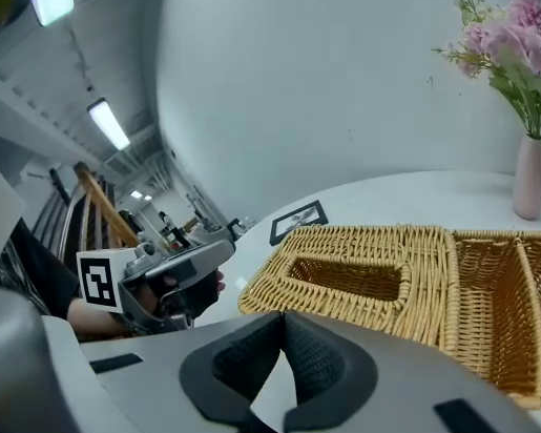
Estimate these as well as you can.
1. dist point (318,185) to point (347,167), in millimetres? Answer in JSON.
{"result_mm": 171}
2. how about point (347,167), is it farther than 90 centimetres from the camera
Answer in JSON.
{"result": false}
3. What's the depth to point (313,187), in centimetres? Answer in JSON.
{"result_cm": 70.2}
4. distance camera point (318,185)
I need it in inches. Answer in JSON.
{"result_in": 26.3}
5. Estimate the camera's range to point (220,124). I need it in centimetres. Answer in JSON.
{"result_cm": 93.4}
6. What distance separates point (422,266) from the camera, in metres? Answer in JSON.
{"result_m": 0.101}
